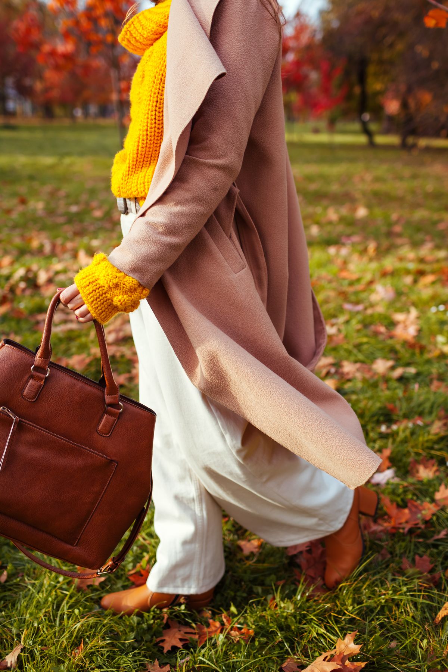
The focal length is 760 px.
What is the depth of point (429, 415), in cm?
233.3
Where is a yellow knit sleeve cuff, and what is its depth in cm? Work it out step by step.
Position in the image: (108, 289)
Opposite edges: (79, 271), (137, 308)
Size in the image = sqrt((137 - 79)^2 + (308 - 271)^2) = 69 px
Real size: about 12.4 cm
Depth = focal length * real size / size in the image = 760 * 12.4 / 69 = 136.6 cm
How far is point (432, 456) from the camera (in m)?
2.153
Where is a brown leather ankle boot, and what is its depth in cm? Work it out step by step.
Position in the image: (150, 600)
Opposite edges: (100, 601), (211, 599)
Size in the image = sqrt((211 - 100)^2 + (601 - 599)^2) = 111 px
Real size: about 24.9 cm
Depth = focal length * real size / size in the image = 760 * 24.9 / 111 = 170.5 cm
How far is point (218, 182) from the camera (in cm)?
137.8
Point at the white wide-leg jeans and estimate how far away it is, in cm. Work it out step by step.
Position in the image: (217, 471)
Opposite edges: (121, 215), (271, 544)
Size in the image = sqrt((271 - 121)^2 + (544 - 215)^2) = 362 px
Real size: about 77.6 cm
Depth = focal length * real size / size in the image = 760 * 77.6 / 362 = 162.9 cm
